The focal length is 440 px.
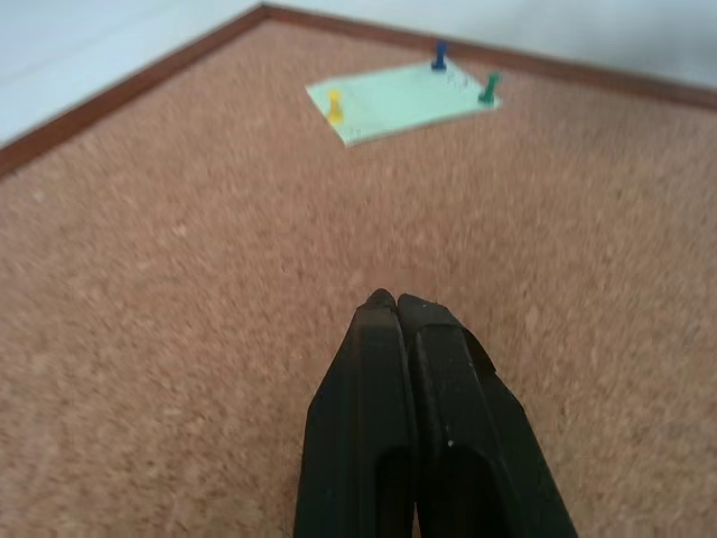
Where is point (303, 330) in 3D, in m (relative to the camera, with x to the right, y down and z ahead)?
(-0.015, 0.015, 0.118)

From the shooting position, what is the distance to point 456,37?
25.5cm

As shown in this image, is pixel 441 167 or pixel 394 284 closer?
pixel 394 284

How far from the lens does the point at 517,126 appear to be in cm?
18.2

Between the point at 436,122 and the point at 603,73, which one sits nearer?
the point at 436,122

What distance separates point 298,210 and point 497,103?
108mm

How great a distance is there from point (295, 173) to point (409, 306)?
9.0 centimetres

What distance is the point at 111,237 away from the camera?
0.14 m

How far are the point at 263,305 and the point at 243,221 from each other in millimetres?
36

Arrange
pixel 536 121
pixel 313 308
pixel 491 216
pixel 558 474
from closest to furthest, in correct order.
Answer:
pixel 558 474 → pixel 313 308 → pixel 491 216 → pixel 536 121

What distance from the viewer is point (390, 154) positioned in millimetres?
170

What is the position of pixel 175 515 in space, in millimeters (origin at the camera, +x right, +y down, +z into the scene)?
(-37, 50, 90)

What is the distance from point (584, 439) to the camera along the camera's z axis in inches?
3.88

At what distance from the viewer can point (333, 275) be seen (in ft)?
0.43

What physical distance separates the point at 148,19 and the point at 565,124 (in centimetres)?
27.2

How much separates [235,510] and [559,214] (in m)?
0.13

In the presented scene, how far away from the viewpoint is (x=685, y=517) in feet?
0.29

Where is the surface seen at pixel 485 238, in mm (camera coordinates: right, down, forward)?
(40, -11, 140)

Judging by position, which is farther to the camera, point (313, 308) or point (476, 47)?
point (476, 47)

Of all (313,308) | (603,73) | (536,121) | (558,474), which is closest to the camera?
(558,474)

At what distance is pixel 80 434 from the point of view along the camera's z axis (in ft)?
0.33

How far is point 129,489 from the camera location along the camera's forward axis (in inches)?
3.66

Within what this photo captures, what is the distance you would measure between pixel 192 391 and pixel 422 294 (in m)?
0.07
